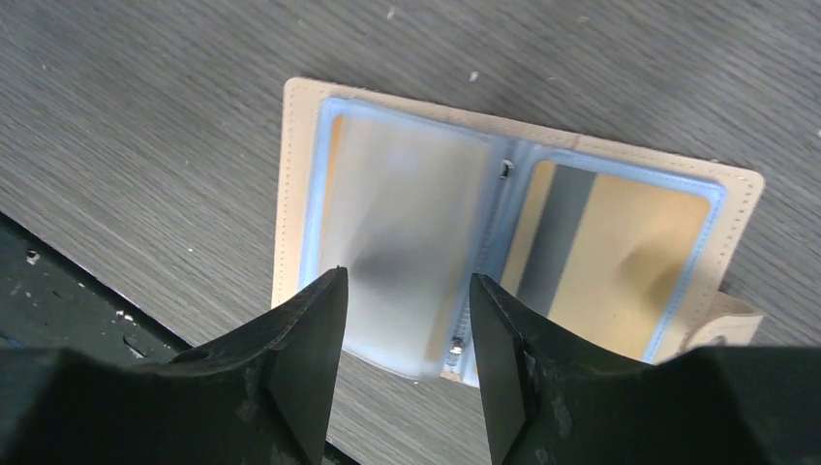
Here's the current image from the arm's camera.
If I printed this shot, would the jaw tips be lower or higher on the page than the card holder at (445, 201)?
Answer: lower
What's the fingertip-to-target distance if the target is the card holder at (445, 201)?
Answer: about 3.2 centimetres
